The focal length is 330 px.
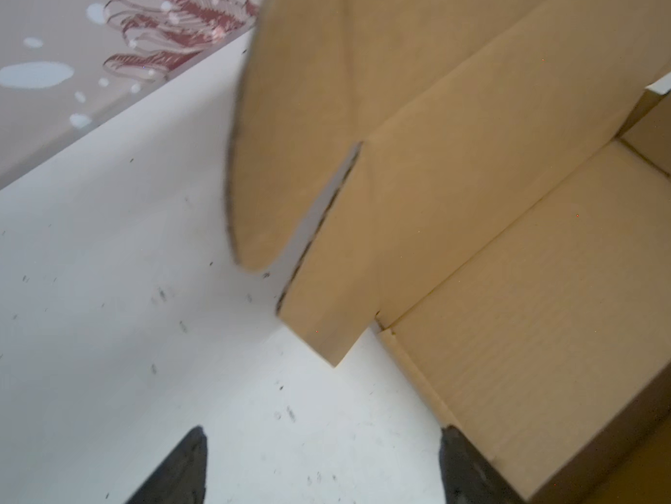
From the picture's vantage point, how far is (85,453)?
0.846 feet

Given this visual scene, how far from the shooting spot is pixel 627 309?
0.262 metres

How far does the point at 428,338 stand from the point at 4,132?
49.2 centimetres

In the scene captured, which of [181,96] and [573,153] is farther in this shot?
[181,96]

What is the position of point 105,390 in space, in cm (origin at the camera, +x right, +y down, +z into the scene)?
(-19.9, 11.2, 27.3)

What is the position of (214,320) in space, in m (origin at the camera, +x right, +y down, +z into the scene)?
(-0.108, 0.057, 0.285)

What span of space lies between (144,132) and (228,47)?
0.137 meters

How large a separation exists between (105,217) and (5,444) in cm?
20.3

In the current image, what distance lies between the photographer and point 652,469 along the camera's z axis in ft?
0.699

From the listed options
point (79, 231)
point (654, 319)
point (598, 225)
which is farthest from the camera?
point (79, 231)

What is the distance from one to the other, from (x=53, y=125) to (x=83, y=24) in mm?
118

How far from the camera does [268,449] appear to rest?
9.85 inches

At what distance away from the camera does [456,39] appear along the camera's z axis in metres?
0.086

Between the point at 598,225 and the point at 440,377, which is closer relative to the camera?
the point at 440,377

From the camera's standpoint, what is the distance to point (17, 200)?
1.120ft

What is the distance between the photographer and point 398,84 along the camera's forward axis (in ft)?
0.270

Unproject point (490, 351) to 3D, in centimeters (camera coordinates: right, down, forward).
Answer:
(12.0, 7.2, 26.0)

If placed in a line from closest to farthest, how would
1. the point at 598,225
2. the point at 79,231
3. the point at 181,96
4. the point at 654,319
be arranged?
the point at 654,319 < the point at 598,225 < the point at 79,231 < the point at 181,96

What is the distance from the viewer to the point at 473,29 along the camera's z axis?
0.088 meters

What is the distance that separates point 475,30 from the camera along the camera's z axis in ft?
0.291

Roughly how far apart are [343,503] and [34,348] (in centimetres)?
30.2

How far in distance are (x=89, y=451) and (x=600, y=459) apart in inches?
15.16

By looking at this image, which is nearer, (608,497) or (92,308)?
(608,497)
